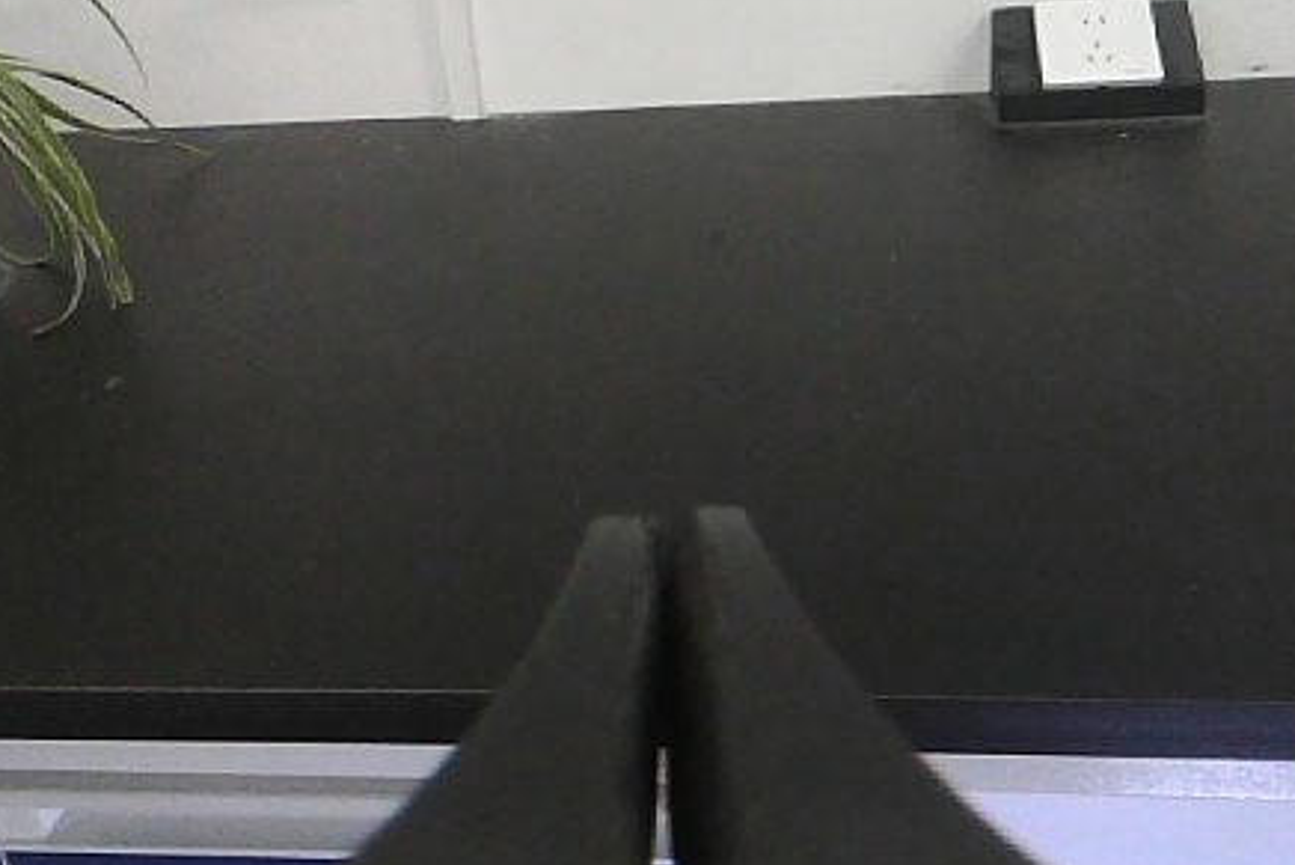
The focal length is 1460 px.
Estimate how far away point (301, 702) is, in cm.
54.5
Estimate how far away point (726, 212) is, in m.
0.965
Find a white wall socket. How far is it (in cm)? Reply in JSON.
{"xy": [1091, 40], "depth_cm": 109.7}
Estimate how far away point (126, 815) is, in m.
0.613
